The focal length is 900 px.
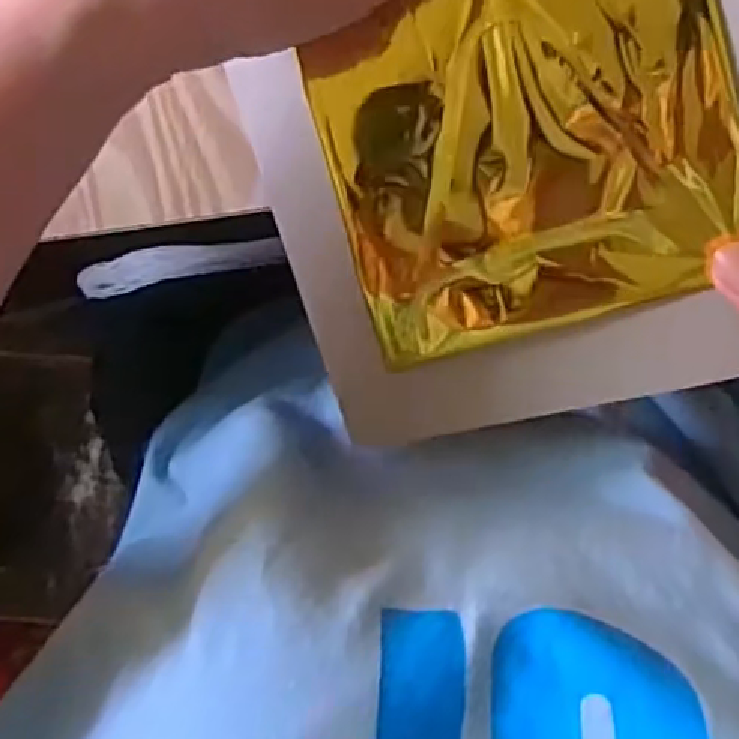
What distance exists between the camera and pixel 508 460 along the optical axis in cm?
33.8

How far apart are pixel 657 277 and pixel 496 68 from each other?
8.9cm

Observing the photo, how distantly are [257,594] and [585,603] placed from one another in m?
0.08

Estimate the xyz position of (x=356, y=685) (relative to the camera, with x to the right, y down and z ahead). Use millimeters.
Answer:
(-2, 69, 210)

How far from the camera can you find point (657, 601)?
24.4 centimetres

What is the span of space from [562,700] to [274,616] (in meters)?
0.07

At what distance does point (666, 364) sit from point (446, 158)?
105mm

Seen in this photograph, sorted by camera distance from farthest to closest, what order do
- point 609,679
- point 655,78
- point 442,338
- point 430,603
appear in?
1. point 442,338
2. point 655,78
3. point 430,603
4. point 609,679

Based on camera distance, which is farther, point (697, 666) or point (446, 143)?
point (446, 143)

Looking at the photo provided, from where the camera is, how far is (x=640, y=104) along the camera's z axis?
270mm

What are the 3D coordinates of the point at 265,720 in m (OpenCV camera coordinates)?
(-0.021, 0.074, 0.206)

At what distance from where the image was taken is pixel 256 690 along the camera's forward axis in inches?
8.40

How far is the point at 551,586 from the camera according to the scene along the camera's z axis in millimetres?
246

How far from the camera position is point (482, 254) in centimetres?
29.9

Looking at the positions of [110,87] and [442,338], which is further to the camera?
[442,338]

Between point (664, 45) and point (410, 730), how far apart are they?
0.20 meters

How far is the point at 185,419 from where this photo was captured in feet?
1.45

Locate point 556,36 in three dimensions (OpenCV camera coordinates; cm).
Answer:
(5.9, -10.5, 26.9)

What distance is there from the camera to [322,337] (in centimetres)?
32.7

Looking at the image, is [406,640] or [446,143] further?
[446,143]

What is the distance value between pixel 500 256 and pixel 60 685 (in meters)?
0.18

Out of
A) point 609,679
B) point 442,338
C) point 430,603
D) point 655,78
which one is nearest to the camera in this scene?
point 609,679

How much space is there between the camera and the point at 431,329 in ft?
1.00
